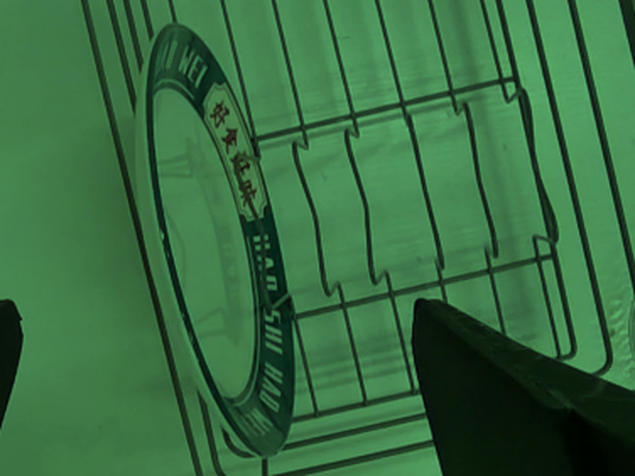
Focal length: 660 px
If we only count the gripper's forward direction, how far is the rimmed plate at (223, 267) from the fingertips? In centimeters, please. about 16.6 centimeters
